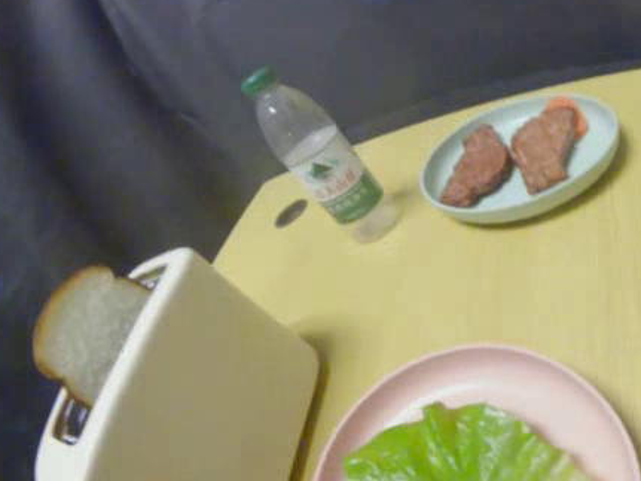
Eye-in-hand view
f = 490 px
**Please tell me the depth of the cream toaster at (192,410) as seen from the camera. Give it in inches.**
12.4in

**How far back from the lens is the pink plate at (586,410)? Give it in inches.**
9.1in

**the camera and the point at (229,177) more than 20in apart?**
yep

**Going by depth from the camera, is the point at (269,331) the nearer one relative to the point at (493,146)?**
yep

